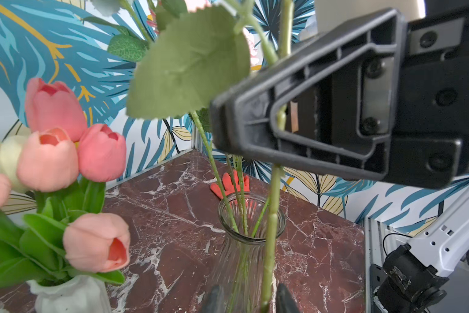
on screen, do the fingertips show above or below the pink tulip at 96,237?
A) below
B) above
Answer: A) below
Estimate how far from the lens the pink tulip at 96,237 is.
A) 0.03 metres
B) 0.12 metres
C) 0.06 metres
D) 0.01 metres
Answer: B) 0.12 metres
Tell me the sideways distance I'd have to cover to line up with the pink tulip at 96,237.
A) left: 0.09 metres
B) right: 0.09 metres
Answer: A) left: 0.09 metres
